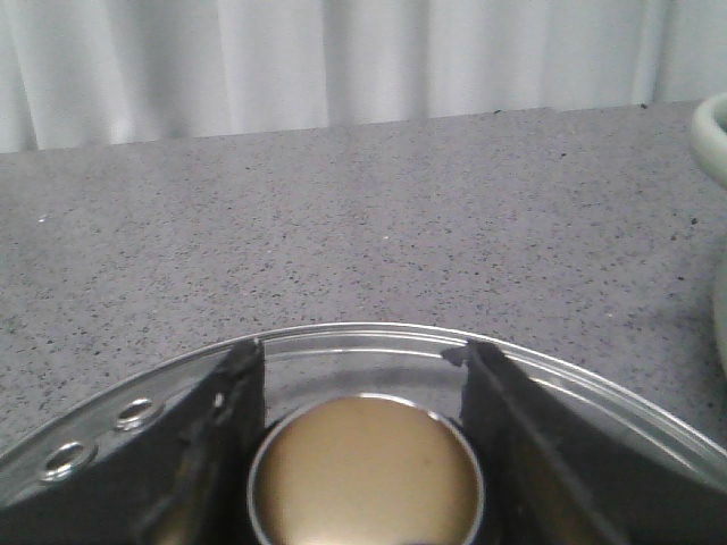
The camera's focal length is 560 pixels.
Tell me how far into the scene the point at x=38, y=407 sits, measured from the camera. Round it. 26 centimeters.
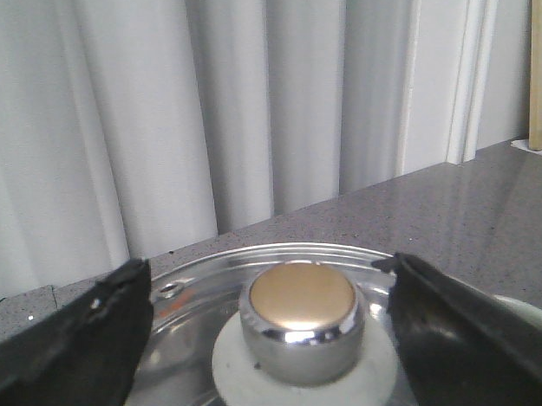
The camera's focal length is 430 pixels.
Tell me how far into the scene the knob at pixel x=303, y=317 sits, measured from the camera. Round it. 16 centimeters.
